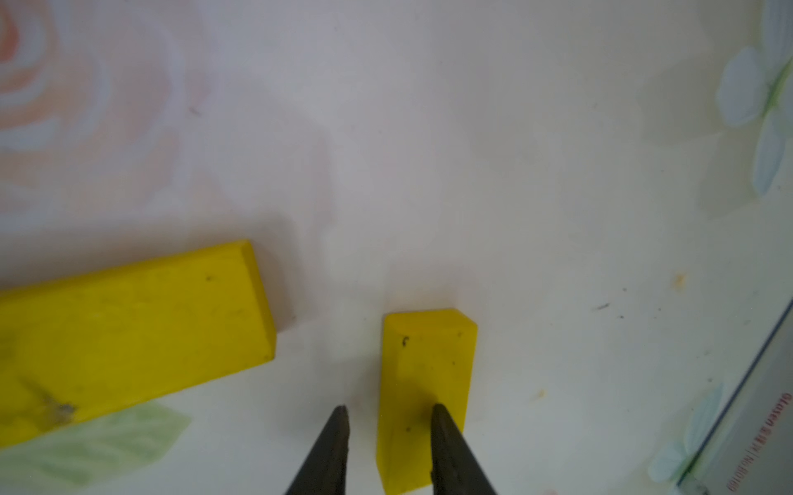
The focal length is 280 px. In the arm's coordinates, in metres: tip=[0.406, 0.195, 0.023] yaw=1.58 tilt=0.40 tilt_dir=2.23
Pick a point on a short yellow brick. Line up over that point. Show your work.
Short yellow brick: pixel (424, 376)
Where the gripper would land: (391, 417)
Error right in the image ≈ 0.010 m
Error up in the image ≈ 0.016 m
Image right, in the arm's axes = (cos(yaw), sin(yaw)) = (cos(1.58), sin(1.58)) = (-0.009, 1.000)
Image up, in the arm's axes = (-sin(yaw), cos(yaw)) = (-1.000, -0.009)
Move = error right × image right + error up × image up = 0.010 × (-0.009, 1.000) + 0.016 × (-1.000, -0.009) = (-0.016, 0.010) m
New position = tip + move = (0.406, 0.195) + (-0.016, 0.010) = (0.390, 0.205) m
Distance to move = √((-0.016)² + 0.010²) = 0.019 m
Lined up to begin with (within 0.02 m)? 0.019 < 0.02, so yes
